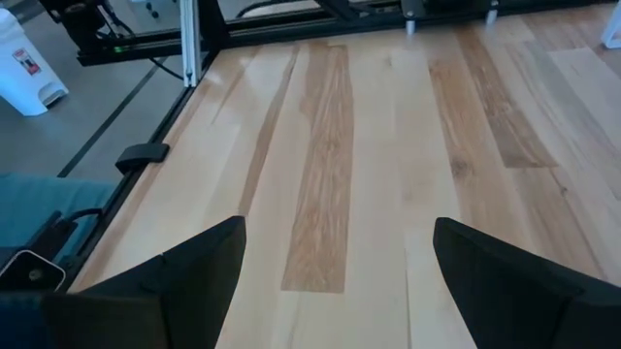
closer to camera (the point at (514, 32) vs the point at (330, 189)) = The point at (330, 189).
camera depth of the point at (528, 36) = 0.389 m.
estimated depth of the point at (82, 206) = 0.483 m.
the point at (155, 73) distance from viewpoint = 2.377 m.
